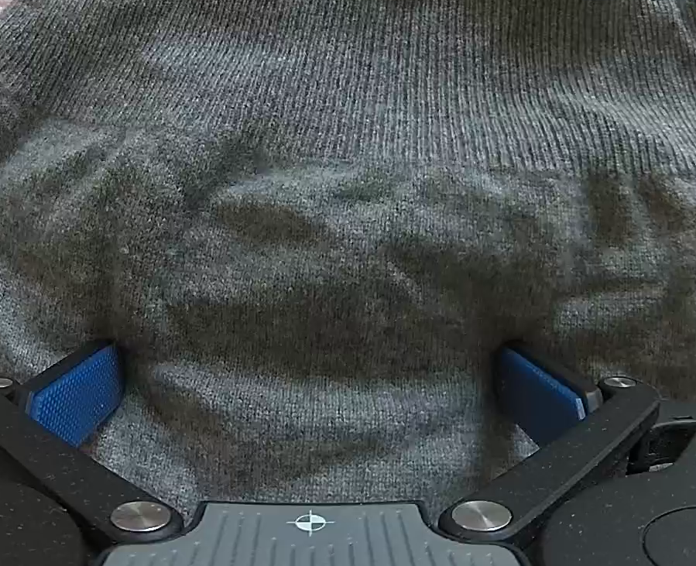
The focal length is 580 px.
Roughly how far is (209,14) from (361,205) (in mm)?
80

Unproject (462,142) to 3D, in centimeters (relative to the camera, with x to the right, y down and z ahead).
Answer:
(3.1, -3.7, 14.8)

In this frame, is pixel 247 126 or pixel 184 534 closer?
pixel 184 534

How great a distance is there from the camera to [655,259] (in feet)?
0.455

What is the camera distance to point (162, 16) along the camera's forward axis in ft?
0.516

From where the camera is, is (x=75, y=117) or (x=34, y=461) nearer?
(x=34, y=461)

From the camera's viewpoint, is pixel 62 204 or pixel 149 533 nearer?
pixel 149 533

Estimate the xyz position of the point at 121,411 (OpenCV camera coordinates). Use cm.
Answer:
(-5.6, 3.4, 13.6)

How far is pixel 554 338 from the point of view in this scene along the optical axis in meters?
0.137

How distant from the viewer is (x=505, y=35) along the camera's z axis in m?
0.161

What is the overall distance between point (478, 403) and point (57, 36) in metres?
0.160

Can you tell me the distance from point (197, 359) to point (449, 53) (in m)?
0.113

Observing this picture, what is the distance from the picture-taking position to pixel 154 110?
15.2 cm

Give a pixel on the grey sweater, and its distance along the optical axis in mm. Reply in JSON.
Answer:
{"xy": [353, 162], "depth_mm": 145}

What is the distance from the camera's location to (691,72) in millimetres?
161

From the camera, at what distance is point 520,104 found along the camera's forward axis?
0.156m

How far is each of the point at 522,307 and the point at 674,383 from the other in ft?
0.159

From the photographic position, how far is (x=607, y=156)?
0.476 feet
